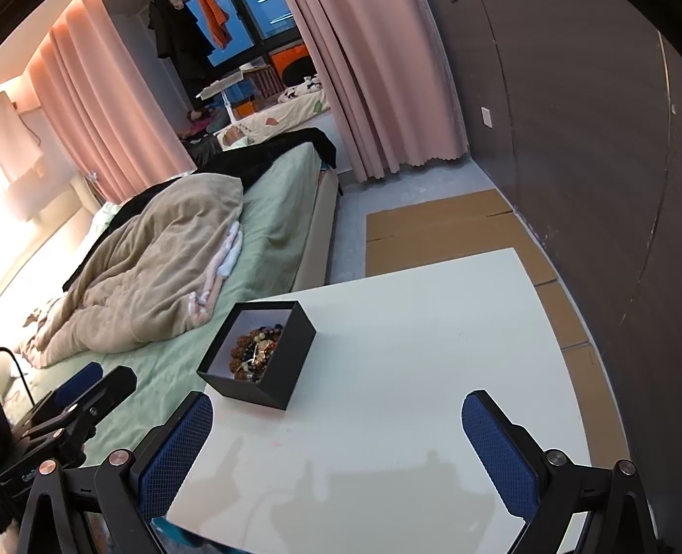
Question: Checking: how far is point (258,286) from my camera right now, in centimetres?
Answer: 60.2 cm

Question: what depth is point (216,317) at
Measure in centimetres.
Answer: 49.8 cm

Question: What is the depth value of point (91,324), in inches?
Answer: 23.0 in

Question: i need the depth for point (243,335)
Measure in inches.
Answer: 15.4 in

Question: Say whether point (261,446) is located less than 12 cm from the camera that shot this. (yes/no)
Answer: no

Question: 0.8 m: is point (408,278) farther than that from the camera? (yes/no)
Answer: no

